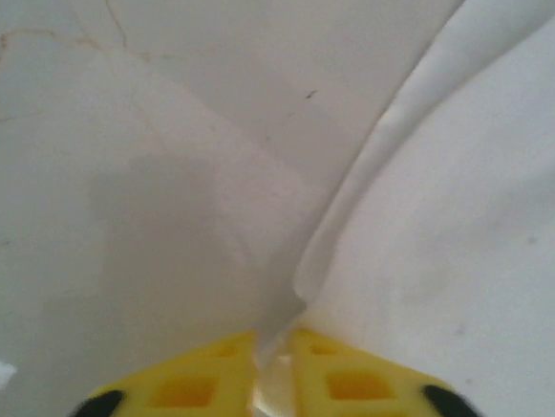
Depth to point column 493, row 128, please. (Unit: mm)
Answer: 120 mm.
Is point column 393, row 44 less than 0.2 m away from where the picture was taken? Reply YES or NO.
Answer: YES.
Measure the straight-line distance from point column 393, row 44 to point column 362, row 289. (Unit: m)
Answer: 0.071 m.
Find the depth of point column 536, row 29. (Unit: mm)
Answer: 125 mm.
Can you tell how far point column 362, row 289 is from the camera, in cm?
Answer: 10.8 cm.
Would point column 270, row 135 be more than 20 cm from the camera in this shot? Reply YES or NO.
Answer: NO.
